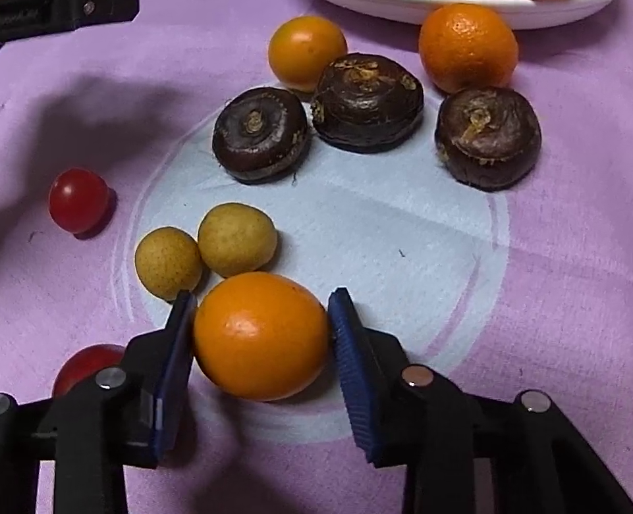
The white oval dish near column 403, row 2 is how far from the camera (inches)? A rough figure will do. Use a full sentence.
The z-distance from the camera to the white oval dish near column 403, row 2 is 6 in.
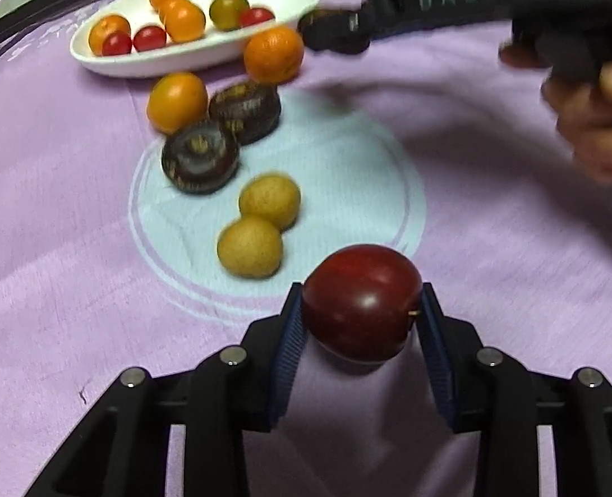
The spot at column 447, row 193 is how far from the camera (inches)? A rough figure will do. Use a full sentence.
The z-distance from the camera to the spot at column 447, row 193 is 7 in.
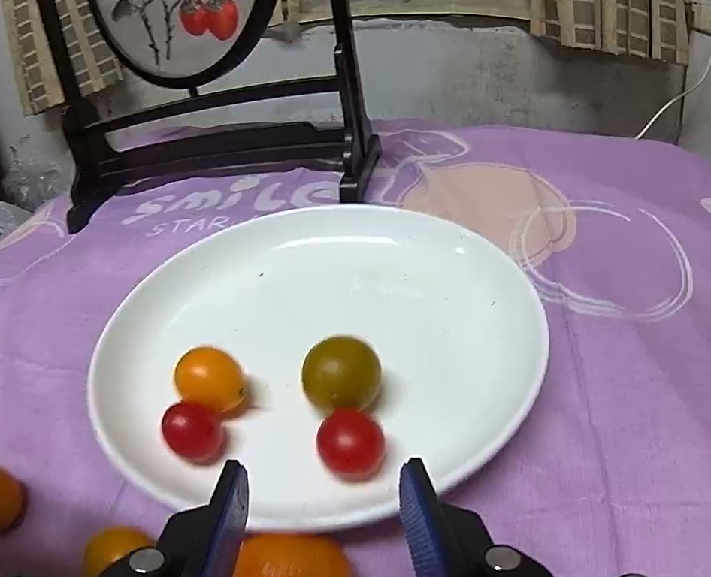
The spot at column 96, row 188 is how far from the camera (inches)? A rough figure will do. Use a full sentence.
The z-distance from the camera to the spot at column 96, row 188 is 20 in.
